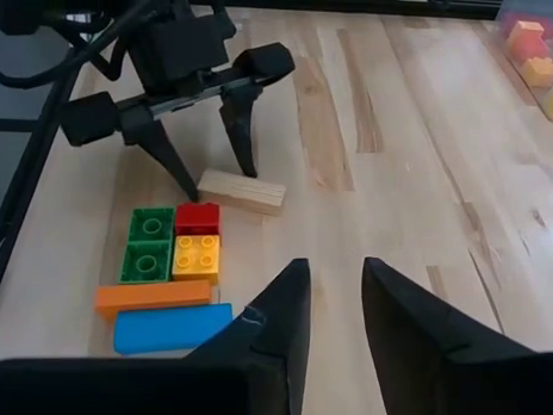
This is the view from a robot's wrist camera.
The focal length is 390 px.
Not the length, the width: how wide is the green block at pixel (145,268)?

Best guess: 3.1 centimetres.

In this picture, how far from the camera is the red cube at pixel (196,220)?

The camera is 28.6 centimetres from the red cube at pixel (196,220).

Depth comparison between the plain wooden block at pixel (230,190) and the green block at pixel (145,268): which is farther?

That's the plain wooden block.

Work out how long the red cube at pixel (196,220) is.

around 3.3 centimetres

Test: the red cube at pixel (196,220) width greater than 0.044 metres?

Nope.

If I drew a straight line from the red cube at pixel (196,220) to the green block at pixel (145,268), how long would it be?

roughly 4.9 centimetres

